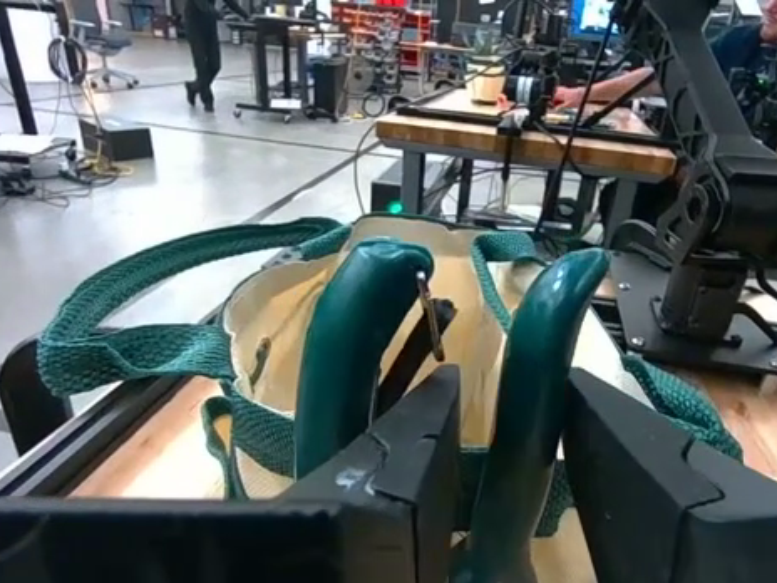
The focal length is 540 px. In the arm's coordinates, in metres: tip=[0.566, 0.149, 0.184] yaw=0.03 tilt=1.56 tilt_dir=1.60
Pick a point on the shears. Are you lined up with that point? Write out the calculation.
Shears: at (511, 453)
Spot straight below the gripper: (510, 400)
Gap right in the image: about -0.001 m
Gap up in the image: about -0.015 m
Image right, in the arm's axes = (cos(yaw), sin(yaw)) = (cos(0.03), sin(0.03)) = (1.000, 0.030)
Image up, in the arm's axes = (-sin(yaw), cos(yaw)) = (-0.030, 1.000)
Move = gap right * image right + gap up * image up = -0.001 * (1.000, 0.030) + (-0.015) * (-0.030, 1.000) = (-0.001, -0.015) m
New position = tip + move = (0.566, 0.149) + (-0.001, -0.015) = (0.565, 0.134) m
Distance to move = sqrt((-0.001)^2 + (-0.015)^2) = 0.015 m
Lined up (within 0.02 m)? 0.015 < 0.02, so yes
